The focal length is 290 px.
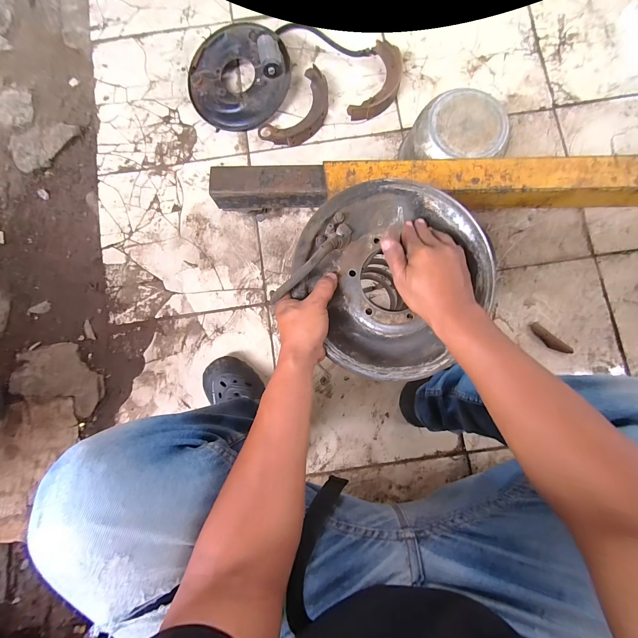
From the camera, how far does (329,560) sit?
1.012 ft

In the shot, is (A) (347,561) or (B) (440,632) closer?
(B) (440,632)

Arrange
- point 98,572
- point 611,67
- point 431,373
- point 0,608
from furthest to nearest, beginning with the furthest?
point 611,67 > point 0,608 > point 431,373 > point 98,572

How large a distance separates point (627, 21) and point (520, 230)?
0.621 m

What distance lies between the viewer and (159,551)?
0.237 meters

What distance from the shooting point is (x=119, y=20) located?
787mm

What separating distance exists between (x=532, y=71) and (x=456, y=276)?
823mm

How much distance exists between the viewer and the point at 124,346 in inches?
28.11

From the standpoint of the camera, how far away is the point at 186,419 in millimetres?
379

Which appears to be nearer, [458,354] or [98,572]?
[98,572]

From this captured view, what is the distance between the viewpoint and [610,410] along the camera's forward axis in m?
0.309

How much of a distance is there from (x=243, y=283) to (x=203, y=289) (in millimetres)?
101

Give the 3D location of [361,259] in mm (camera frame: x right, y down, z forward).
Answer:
(59, -82, 398)

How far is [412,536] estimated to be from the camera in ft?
1.066

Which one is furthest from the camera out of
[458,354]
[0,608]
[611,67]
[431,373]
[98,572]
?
[611,67]

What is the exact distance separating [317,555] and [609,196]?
787 mm

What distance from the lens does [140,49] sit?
785 millimetres

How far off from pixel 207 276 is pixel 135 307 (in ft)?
0.639

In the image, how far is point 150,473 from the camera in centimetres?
25.1

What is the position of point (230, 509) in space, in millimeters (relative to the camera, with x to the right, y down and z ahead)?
(-77, 166, 254)

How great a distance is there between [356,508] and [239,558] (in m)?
0.178

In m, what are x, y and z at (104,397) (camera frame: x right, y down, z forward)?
(-0.508, 0.186, 0.687)

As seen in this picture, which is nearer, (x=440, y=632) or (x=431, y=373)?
(x=440, y=632)
